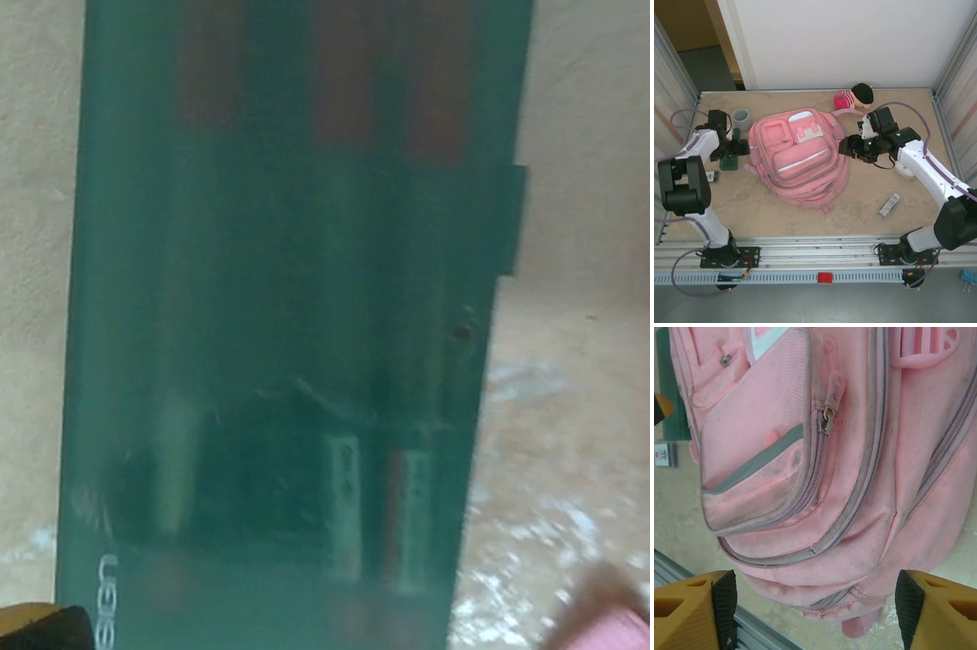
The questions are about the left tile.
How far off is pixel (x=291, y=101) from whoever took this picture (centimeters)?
about 11.8 centimeters

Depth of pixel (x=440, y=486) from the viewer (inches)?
about 4.8 inches

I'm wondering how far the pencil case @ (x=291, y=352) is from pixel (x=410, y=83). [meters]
about 0.047 meters

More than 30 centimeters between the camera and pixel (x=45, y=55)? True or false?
false

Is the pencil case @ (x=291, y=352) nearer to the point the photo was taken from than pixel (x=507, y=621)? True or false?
true

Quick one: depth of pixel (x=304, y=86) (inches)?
about 4.6 inches

